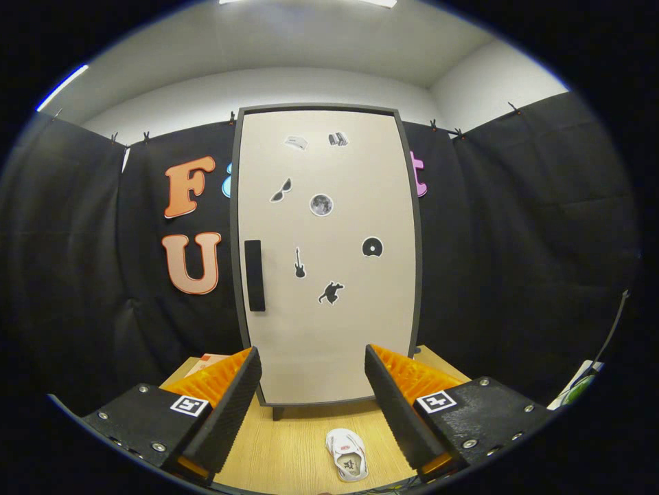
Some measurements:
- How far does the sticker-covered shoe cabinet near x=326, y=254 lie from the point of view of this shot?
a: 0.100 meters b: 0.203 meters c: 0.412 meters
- c
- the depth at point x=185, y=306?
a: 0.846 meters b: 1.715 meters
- a
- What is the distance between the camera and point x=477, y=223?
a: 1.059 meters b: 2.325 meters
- a
